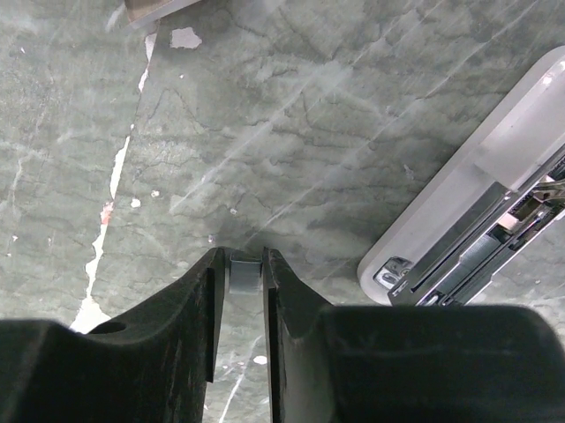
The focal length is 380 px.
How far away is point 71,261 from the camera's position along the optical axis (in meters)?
0.149

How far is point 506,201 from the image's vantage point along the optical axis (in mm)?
114

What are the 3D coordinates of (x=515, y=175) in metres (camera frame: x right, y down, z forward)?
(0.065, -0.010, 0.112)

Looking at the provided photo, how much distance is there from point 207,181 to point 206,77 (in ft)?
0.117

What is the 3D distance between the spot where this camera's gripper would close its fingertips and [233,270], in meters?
0.008

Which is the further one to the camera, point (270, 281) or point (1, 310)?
point (1, 310)

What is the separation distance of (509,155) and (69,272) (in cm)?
16.4

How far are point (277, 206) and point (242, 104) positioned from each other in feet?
0.129

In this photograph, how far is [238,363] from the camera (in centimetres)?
18.2

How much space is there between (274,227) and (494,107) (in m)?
0.085

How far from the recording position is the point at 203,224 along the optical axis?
0.471 ft

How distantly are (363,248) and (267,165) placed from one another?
5.2 cm

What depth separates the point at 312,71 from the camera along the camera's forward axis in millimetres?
119

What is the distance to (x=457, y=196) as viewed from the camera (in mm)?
128

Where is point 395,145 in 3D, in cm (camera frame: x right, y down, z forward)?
(3.8, -2.2, 13.3)

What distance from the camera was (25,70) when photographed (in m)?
0.113

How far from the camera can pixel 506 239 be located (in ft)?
0.393

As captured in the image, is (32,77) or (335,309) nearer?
(335,309)

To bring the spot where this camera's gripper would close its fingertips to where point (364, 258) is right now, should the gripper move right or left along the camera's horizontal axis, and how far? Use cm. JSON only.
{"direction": "right", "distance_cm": 4.7}

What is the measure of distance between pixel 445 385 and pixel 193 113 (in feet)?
0.363

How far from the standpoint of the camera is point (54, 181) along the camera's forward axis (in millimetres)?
132

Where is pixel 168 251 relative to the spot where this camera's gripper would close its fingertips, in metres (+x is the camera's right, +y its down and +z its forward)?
(-0.030, -0.002, 0.000)

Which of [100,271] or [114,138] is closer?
[114,138]

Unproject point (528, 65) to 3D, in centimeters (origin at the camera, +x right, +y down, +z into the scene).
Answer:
(7.6, -4.5, 12.2)

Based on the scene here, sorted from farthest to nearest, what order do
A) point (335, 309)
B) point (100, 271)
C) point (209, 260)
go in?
point (100, 271) → point (209, 260) → point (335, 309)

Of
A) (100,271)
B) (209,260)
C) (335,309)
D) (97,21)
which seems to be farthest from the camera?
(100,271)

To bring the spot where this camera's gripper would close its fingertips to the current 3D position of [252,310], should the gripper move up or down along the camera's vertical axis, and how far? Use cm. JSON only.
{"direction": "down", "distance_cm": 2.5}
